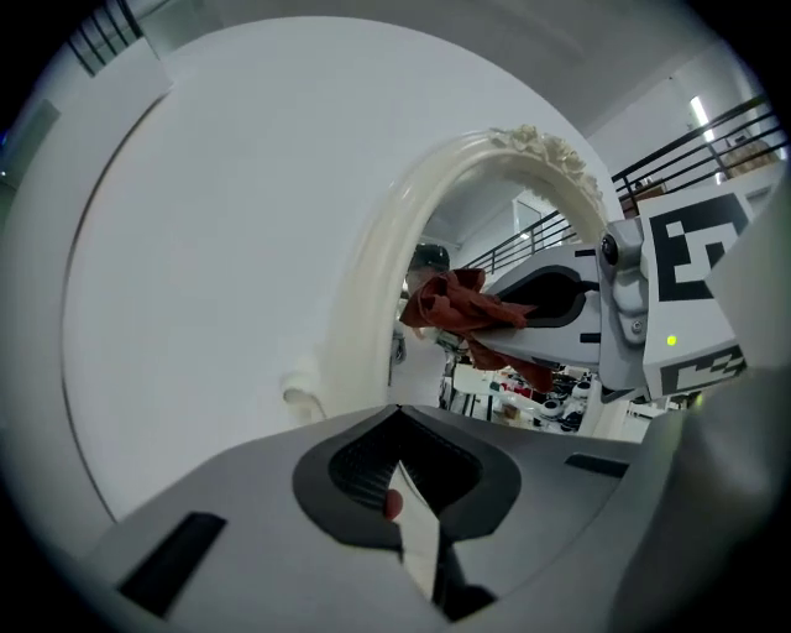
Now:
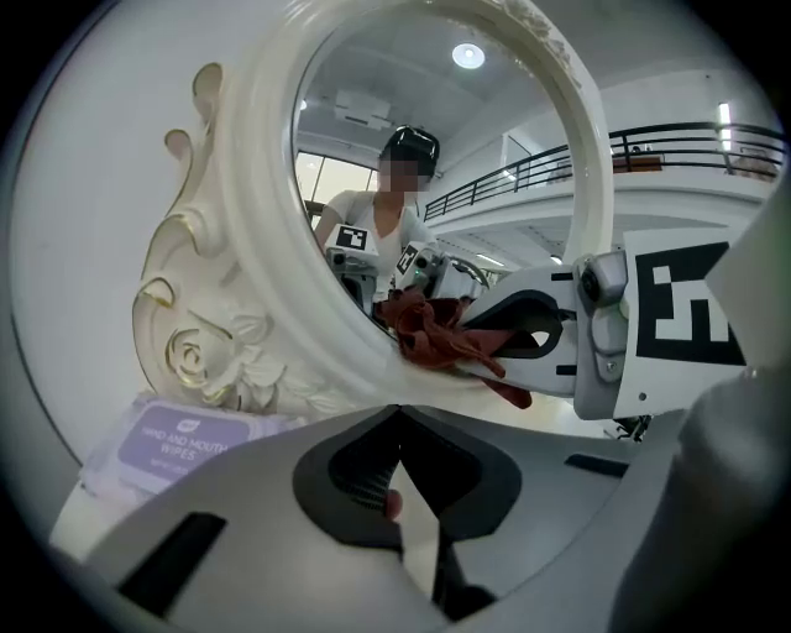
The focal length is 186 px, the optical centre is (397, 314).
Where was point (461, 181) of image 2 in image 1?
[480, 250]
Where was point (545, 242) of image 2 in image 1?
hidden
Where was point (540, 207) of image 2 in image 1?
hidden
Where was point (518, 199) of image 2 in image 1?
hidden
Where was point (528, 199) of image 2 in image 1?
hidden
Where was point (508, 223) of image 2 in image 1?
hidden
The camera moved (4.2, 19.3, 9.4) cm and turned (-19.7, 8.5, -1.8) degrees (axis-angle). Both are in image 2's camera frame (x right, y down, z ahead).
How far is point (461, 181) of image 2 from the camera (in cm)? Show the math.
Match in image 1: (480, 250)
Lens distortion: too large to triangulate
Depth ≈ 435.0 cm
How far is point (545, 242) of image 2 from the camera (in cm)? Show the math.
Match in image 1: hidden, so can't triangulate
Depth ≈ 296.7 cm
